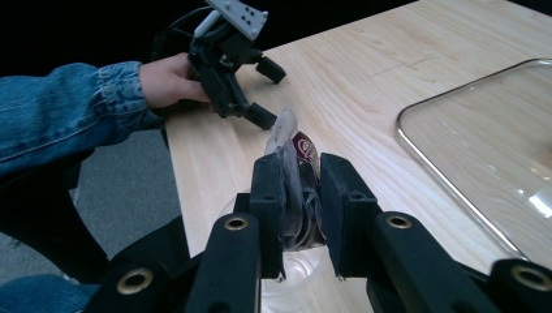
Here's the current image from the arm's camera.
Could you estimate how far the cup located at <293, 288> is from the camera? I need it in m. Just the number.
0.232
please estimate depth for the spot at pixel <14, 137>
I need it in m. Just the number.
0.286
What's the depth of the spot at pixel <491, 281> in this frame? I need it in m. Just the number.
0.058
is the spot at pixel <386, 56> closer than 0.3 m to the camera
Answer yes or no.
no
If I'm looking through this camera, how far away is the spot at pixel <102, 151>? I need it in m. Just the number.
1.309
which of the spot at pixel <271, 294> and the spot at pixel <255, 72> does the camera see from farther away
spot at pixel <255, 72>
